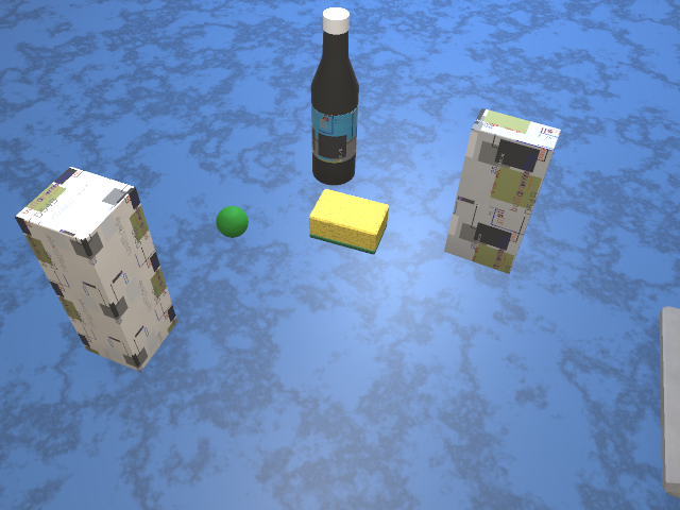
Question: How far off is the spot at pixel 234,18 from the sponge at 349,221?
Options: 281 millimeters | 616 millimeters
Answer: 616 millimeters

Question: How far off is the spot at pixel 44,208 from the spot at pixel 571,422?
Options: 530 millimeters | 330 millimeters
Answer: 530 millimeters

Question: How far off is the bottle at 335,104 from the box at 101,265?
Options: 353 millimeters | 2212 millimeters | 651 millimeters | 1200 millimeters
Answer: 353 millimeters

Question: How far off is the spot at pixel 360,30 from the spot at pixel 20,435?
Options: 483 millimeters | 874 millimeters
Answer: 874 millimeters

